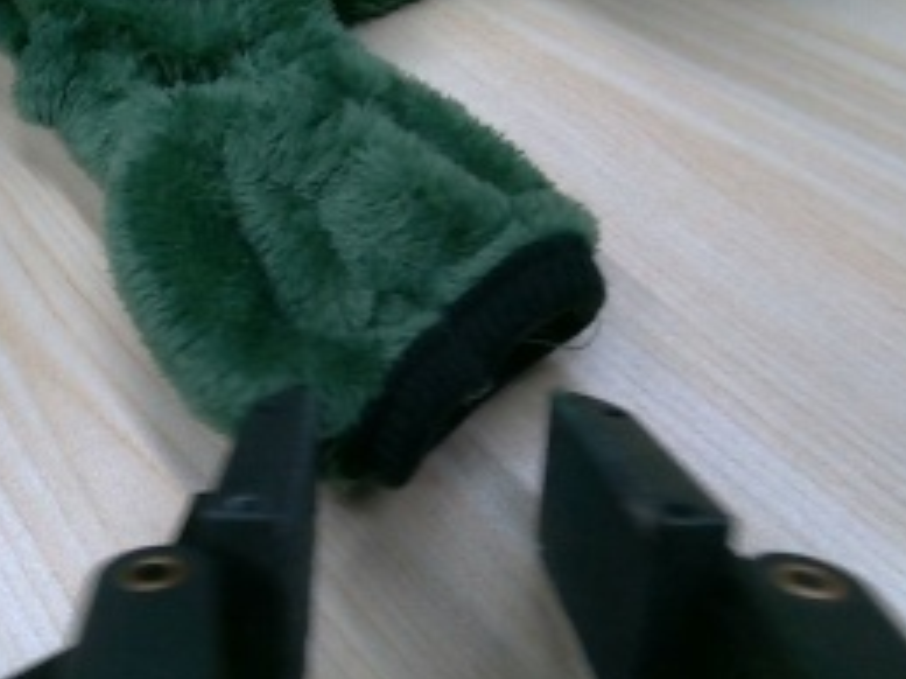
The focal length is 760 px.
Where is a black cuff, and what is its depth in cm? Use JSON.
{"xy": [480, 355], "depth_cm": 9.5}
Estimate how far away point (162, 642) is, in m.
0.058
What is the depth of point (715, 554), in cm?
6.8
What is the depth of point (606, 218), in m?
0.137
